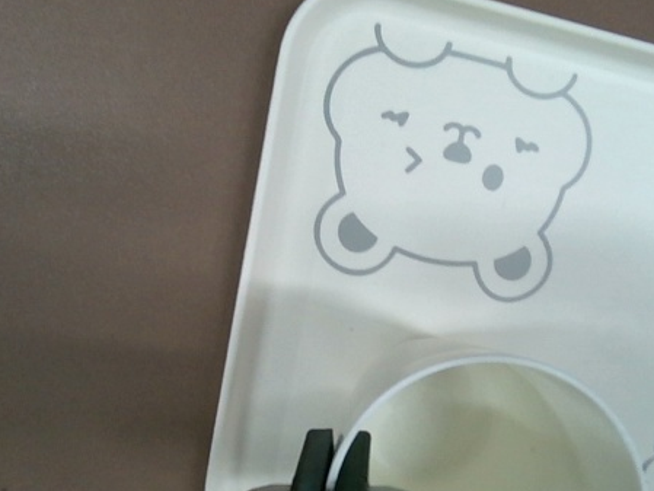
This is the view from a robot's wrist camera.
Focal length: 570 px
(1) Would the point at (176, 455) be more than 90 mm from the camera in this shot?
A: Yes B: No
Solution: A: Yes
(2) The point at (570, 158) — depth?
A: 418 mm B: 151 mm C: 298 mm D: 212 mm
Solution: D: 212 mm
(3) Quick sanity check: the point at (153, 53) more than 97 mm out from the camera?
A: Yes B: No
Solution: A: Yes
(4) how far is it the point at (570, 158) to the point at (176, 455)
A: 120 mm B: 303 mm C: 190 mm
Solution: C: 190 mm
